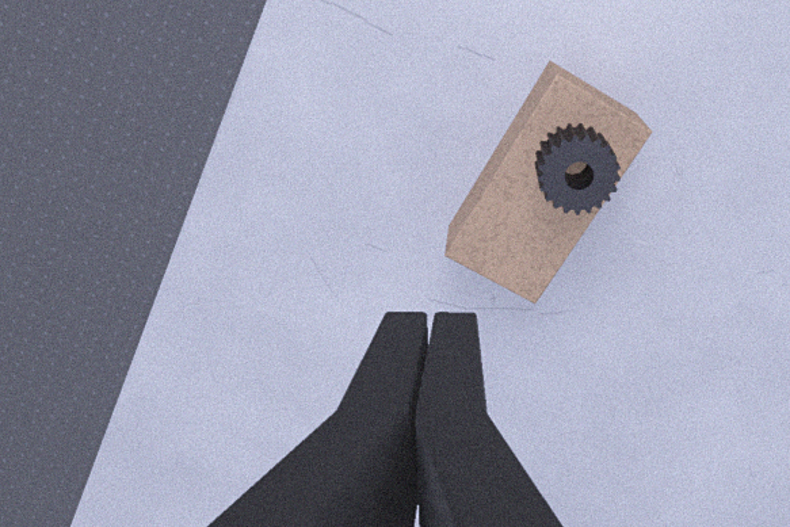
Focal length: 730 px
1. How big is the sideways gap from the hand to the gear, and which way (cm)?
3.9 right
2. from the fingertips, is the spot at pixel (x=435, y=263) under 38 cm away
yes
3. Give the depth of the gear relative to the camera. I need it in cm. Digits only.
25.9
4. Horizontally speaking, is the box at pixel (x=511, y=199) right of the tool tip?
yes
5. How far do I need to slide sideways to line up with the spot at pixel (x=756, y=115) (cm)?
11.6 right
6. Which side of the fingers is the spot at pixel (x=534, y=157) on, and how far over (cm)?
2.3 right
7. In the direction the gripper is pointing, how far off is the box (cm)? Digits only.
16.3
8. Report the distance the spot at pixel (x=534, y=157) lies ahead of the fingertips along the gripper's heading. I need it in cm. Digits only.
16.3
